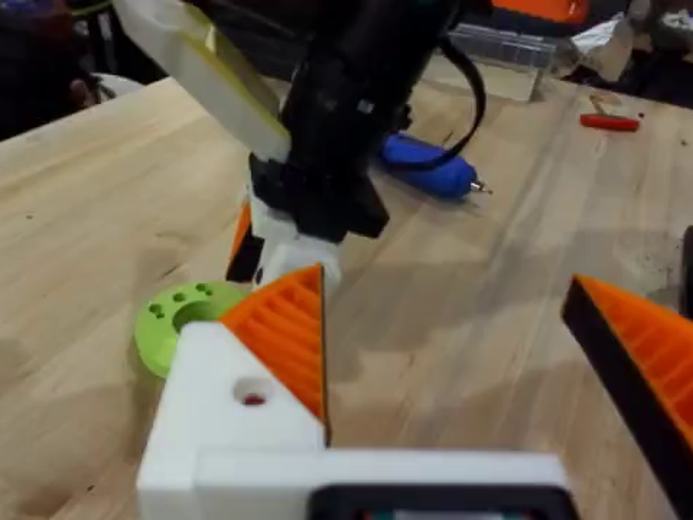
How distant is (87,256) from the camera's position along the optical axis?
442 mm

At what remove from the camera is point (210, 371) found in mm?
132

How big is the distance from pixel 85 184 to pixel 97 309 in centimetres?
19.5

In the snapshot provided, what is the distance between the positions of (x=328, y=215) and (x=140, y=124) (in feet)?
1.578

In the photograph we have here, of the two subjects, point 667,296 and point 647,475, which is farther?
point 667,296

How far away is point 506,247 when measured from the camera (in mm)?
507

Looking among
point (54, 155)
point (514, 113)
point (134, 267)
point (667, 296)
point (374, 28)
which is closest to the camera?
point (374, 28)

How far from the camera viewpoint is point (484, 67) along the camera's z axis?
0.807 metres

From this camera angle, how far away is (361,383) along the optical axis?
36.3 cm

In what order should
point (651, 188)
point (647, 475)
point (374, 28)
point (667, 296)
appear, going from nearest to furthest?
point (374, 28), point (647, 475), point (667, 296), point (651, 188)

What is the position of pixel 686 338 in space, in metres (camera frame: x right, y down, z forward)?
(0.104, 0.024, 0.166)

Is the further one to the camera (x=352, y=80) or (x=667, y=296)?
(x=667, y=296)

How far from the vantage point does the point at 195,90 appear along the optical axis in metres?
0.236

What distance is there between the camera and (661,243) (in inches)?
21.10

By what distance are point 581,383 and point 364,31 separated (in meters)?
0.286

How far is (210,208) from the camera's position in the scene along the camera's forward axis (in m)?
0.517

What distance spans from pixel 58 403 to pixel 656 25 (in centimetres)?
178.3

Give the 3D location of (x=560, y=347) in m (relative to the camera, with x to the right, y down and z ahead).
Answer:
(0.163, 0.067, 0.408)

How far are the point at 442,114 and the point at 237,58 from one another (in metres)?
0.517

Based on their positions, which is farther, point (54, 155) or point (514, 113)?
point (514, 113)

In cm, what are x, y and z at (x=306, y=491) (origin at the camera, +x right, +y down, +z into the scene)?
(-0.7, 4.3, 9.7)

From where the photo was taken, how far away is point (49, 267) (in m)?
0.427

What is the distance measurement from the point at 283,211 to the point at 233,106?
0.185 ft
